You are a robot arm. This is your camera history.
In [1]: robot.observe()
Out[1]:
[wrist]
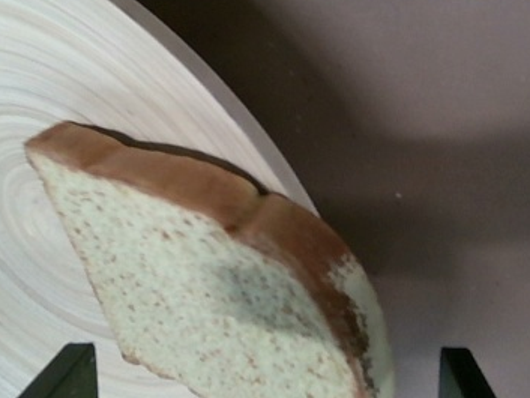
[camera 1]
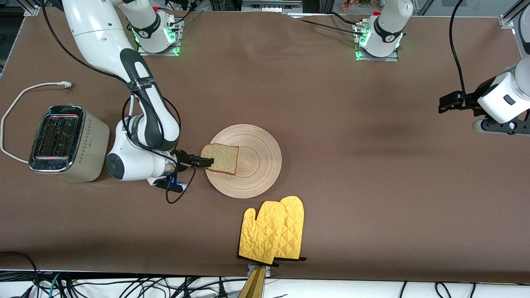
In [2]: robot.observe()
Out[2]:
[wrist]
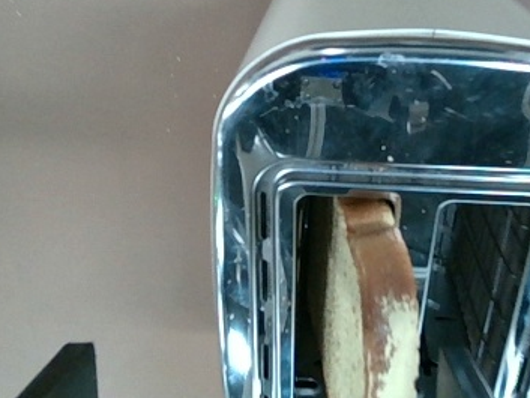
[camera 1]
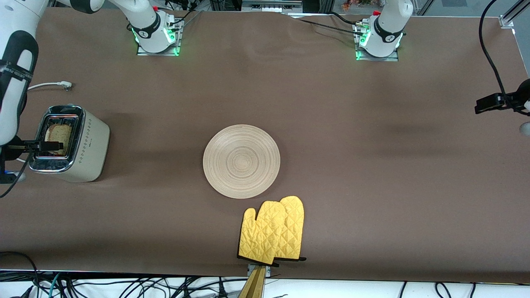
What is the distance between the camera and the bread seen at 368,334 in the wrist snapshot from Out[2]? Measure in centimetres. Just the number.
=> 19.0
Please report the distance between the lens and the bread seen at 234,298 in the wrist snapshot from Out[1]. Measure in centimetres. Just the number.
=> 17.6
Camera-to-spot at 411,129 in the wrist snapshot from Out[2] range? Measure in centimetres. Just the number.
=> 19.0
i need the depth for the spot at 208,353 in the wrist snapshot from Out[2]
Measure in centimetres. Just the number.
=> 51.4
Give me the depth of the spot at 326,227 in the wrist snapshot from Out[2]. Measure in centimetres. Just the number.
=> 22.7
